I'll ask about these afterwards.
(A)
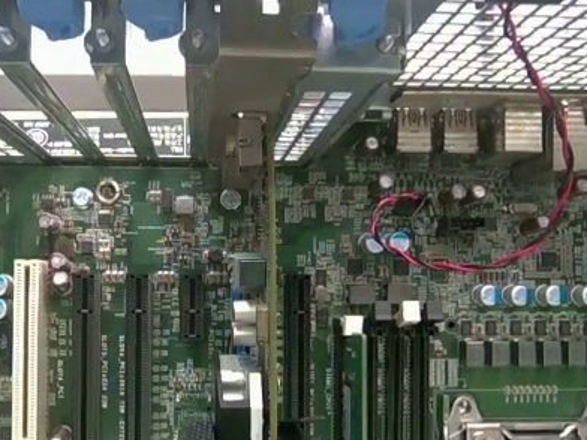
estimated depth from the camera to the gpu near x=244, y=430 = 5 inches
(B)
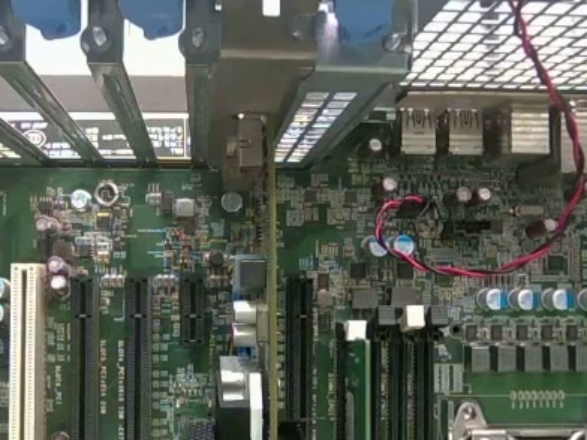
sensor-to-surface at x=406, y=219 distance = 9 inches
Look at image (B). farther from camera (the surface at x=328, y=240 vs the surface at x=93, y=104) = the surface at x=328, y=240
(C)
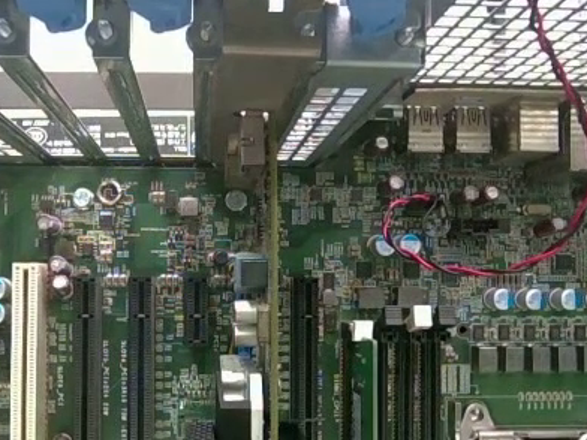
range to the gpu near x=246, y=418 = 6 inches
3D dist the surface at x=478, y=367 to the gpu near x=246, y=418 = 5 inches
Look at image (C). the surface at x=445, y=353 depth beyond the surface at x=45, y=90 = 4 inches
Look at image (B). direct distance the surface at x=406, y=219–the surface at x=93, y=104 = 5 inches
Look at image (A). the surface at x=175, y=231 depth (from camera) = 9 inches
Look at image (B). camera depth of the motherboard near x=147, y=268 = 9 inches
